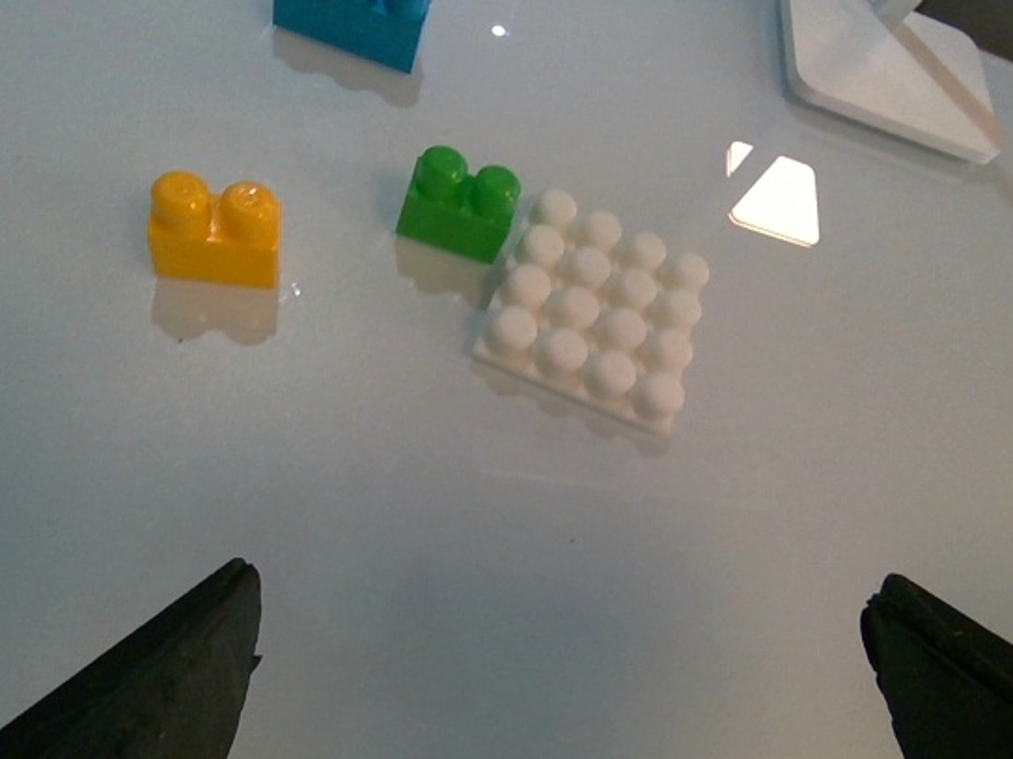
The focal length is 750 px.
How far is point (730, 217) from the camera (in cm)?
54.5
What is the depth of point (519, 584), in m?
0.385
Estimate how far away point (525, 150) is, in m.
0.508
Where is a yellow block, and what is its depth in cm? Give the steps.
Location: (206, 237)
Edge pixels: (149, 221), (279, 237)
Apparent span = sqrt((279 - 149)^2 + (237 - 221)^2) = 131 px
True span: about 6.1 cm
Distance = focal length * true span / apparent span = 750 * 6.1 / 131 = 34.9 cm
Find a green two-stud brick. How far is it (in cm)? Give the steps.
Location: (459, 211)
Edge pixels: (409, 186), (512, 219)
Apparent span = sqrt((512 - 409)^2 + (219 - 186)^2) = 108 px
True span: about 6.0 cm
Distance = focal length * true span / apparent span = 750 * 6.0 / 108 = 41.7 cm
